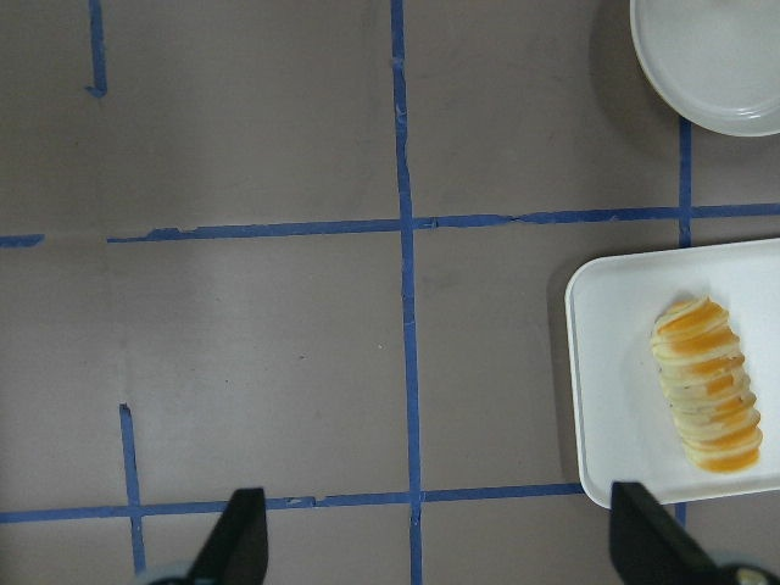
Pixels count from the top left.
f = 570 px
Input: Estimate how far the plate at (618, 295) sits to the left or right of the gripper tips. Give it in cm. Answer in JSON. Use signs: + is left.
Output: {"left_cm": -18.0}
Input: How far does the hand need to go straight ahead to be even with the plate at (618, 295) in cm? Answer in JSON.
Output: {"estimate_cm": 32.9}
